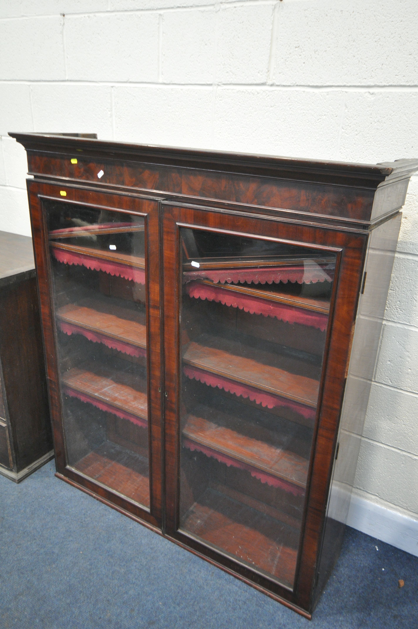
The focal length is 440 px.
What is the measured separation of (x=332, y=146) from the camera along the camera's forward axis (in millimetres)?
1409

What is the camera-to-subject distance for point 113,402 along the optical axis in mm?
1652

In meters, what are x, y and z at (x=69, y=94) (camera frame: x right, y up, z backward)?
(-0.61, 0.96, -1.92)

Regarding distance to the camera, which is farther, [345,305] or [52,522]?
[52,522]

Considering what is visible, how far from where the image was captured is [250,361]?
1.34m

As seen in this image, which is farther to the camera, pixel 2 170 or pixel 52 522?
pixel 2 170

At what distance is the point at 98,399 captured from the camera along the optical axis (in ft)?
5.56

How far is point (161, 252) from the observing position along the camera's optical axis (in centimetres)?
126

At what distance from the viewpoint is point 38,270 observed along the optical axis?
5.12 feet

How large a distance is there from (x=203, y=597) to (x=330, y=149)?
1518mm

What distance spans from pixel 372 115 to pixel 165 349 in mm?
949

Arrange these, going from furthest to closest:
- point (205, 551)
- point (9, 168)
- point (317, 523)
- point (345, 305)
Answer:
point (9, 168) > point (205, 551) > point (317, 523) > point (345, 305)

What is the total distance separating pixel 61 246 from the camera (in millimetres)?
1517

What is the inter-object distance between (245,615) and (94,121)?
1.94 meters

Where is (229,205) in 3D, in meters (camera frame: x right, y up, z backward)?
(0.05, 0.28, -1.12)

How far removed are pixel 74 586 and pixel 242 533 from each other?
0.59 metres

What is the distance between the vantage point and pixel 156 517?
1.64 meters

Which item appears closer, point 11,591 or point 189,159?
point 189,159

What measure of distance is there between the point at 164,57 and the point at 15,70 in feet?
2.83

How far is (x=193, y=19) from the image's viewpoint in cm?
152

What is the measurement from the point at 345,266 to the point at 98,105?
1.39m

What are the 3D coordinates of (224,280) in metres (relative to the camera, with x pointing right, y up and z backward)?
(0.04, 0.10, -1.25)

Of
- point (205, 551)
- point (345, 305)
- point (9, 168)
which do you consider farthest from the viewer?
point (9, 168)
